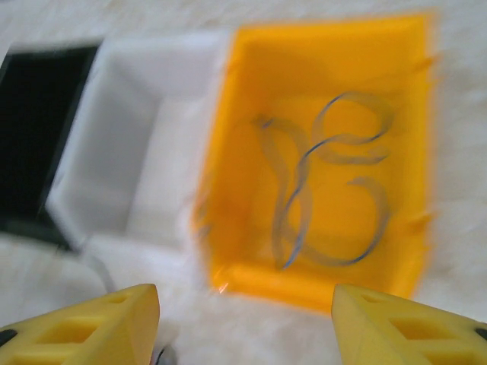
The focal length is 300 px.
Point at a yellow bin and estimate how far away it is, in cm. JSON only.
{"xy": [298, 216], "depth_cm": 23.2}
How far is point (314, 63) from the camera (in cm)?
21.2
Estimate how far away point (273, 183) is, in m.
0.244
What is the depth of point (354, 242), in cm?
21.4
